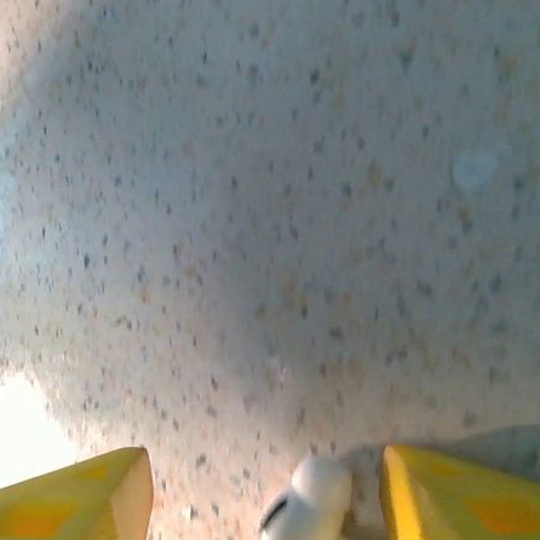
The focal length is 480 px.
Input: Work out how far the gripper fingertips are from the white earbud. Measure in centimetres. Format: JSON
Output: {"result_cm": 1.3}
